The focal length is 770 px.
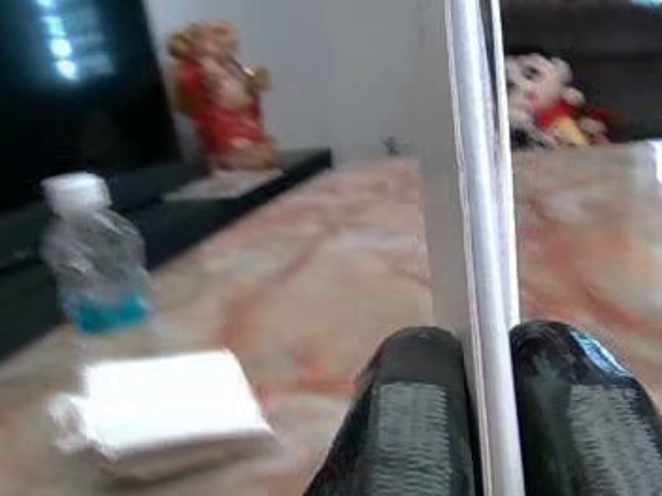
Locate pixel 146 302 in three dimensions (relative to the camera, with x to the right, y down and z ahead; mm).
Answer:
(-113, 35, 494)

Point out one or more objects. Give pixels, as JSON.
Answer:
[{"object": "sheet", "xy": [457, 70]}]

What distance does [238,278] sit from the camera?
69.3cm

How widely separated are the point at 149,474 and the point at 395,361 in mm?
326

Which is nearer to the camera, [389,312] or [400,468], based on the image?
[400,468]

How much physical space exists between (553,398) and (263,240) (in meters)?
0.74

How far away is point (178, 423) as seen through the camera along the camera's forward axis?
0.39 metres

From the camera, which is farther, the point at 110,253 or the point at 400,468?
the point at 110,253

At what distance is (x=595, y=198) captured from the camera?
2.497 ft

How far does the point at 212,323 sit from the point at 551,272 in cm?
25.9

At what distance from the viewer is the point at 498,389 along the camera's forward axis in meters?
0.07

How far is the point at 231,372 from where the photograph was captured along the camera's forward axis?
1.501 ft

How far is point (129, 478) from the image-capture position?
1.277 feet

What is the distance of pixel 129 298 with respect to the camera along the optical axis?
48.5cm

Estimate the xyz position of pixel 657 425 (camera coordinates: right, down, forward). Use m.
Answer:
(0.029, 0.015, 0.063)

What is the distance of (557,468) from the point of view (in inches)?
2.44

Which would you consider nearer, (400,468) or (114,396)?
(400,468)

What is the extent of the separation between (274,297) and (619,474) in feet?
1.87
